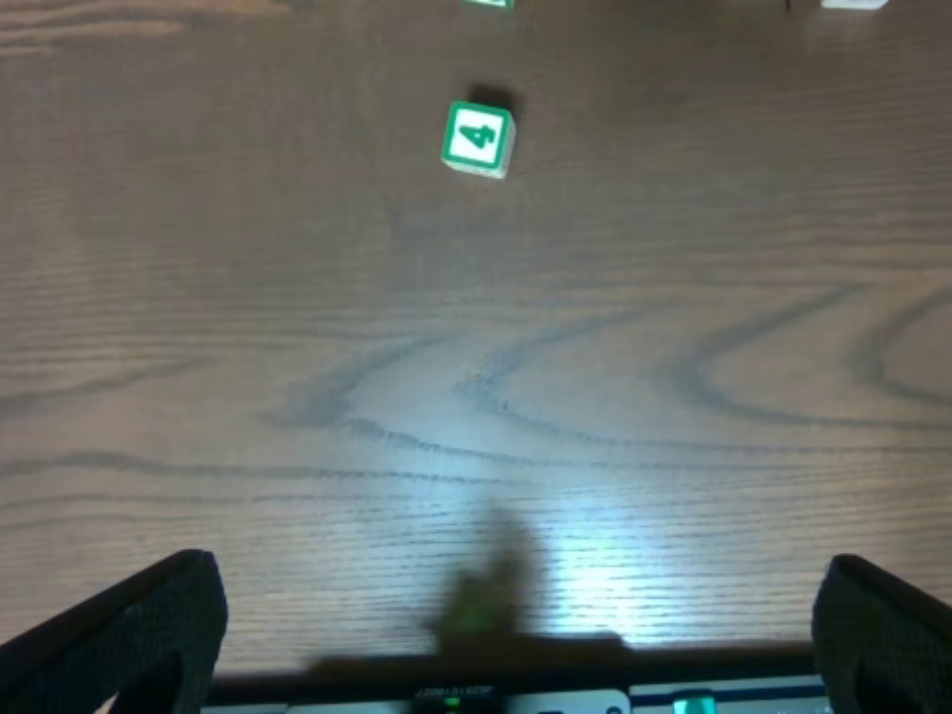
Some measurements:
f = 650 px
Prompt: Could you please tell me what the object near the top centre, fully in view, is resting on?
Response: It is resting on a brown wooden surface.

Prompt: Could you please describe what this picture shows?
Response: A robot gripper's view looks down on a wood-grain tabletop with a small numbered cube, a bright light reflection, and some equipment at the bottom edge.

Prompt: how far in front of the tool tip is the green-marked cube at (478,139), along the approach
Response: 257 mm

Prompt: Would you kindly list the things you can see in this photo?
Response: I can see a white and green cube with a 4 on it, parts of other small objects at the top edge, a wood-grain surface, two dark gripper fingers, and some equipment along the bottom edge.

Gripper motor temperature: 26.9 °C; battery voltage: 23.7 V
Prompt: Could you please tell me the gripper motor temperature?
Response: It is 26.9 °C.

